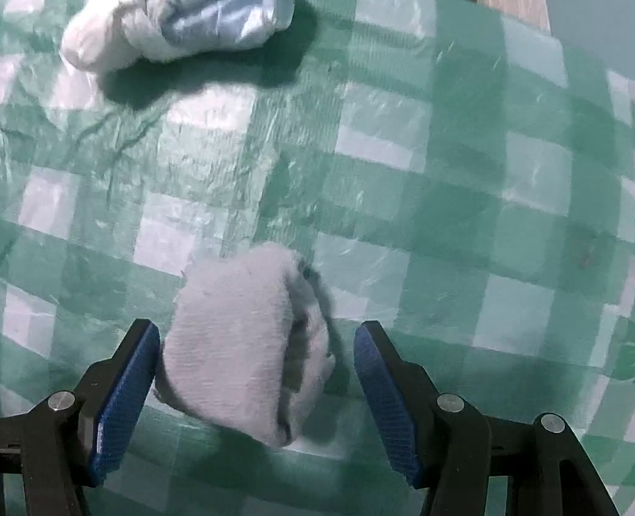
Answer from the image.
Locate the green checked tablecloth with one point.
(x=395, y=218)
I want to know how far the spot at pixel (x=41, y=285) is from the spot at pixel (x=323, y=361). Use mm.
Around 128 mm, point to point.
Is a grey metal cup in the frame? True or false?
false
